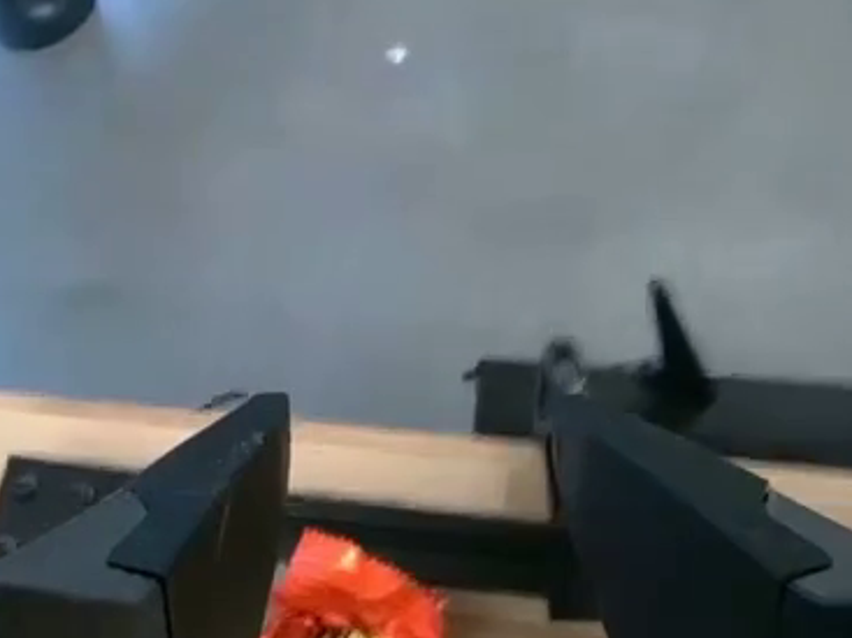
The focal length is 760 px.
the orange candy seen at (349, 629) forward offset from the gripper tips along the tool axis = 0.08 m
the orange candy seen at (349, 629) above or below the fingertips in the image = below
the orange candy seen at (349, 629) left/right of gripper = left
